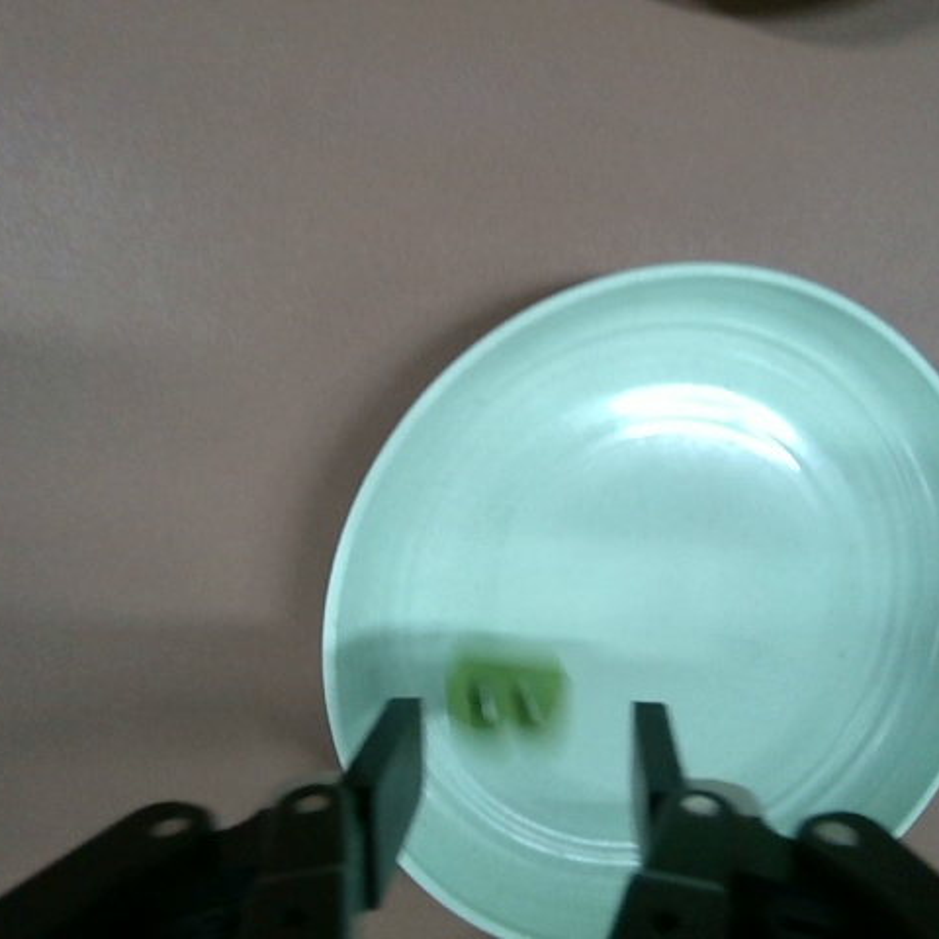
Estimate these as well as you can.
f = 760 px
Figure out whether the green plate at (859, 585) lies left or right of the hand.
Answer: Relative to the gripper, the green plate at (859, 585) is on the right.
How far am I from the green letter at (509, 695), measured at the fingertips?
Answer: Distance from the fingertips to the green letter at (509, 695): 5.0 cm.
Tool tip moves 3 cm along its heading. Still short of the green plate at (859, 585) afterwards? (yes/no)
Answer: Yes
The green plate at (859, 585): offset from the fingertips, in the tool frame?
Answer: In the tool frame, the offset from the fingertips to the green plate at (859, 585) is 10.0 cm to the right, 2.2 cm up and 7.5 cm forward.
